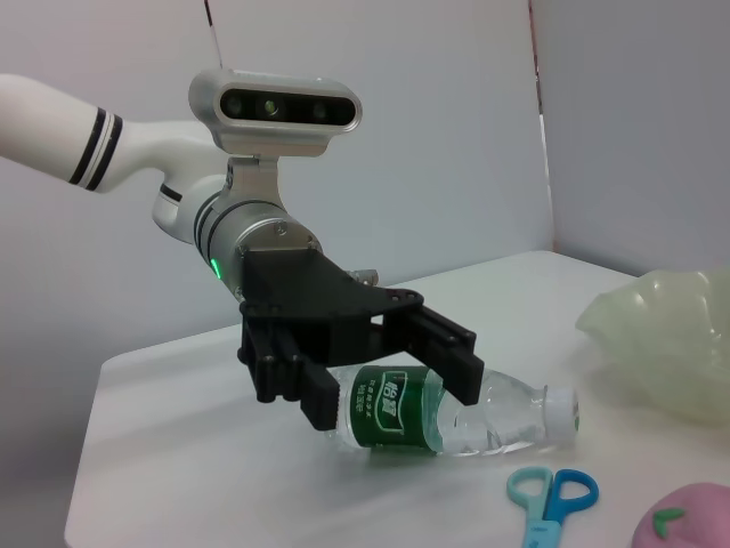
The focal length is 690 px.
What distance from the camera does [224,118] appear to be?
35.7 cm

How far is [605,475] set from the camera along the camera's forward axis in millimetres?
436

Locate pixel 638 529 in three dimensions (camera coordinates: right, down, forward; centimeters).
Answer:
(13.6, 13.0, 35.8)

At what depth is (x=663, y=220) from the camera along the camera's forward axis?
74.6cm

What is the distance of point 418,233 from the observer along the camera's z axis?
3.078ft

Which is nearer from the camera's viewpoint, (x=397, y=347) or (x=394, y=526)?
(x=397, y=347)

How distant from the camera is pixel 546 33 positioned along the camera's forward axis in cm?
87.5

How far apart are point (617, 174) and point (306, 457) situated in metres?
0.507

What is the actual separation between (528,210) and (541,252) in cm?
6.2

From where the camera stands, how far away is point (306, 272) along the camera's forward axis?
0.374 metres

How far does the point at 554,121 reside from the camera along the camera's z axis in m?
0.912

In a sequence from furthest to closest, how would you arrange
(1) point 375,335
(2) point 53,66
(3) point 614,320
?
(2) point 53,66 > (3) point 614,320 > (1) point 375,335

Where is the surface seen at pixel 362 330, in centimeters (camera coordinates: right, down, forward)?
(-0.5, 2.7, 33.4)

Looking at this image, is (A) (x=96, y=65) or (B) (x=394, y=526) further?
(A) (x=96, y=65)

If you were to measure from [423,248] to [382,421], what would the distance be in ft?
1.608

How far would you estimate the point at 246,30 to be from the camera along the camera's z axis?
2.679 ft

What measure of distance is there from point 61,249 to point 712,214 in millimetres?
709
